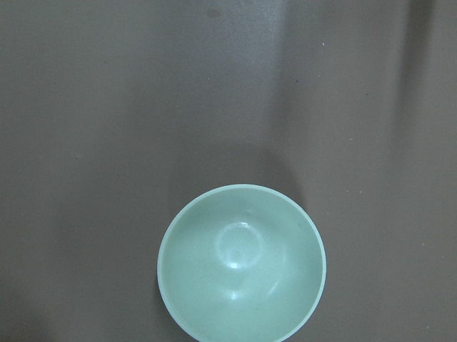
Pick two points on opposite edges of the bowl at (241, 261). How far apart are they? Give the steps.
Physical span ≈ 13.4 cm
Edges: (158, 263), (325, 263)
Span in the image = 325 - 158 = 167 px
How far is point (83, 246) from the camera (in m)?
0.314
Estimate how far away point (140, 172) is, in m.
0.315
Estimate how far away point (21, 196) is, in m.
0.310
